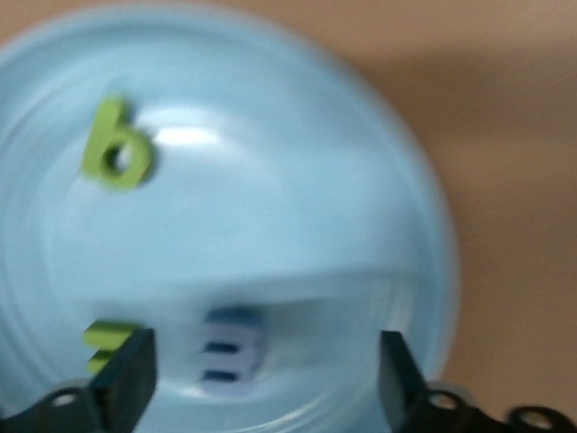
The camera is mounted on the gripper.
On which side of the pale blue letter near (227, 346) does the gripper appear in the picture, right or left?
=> right
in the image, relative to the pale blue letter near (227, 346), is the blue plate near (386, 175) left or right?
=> right
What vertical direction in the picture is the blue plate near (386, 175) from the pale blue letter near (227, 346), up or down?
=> up
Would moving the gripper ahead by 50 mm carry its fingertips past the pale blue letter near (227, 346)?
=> yes
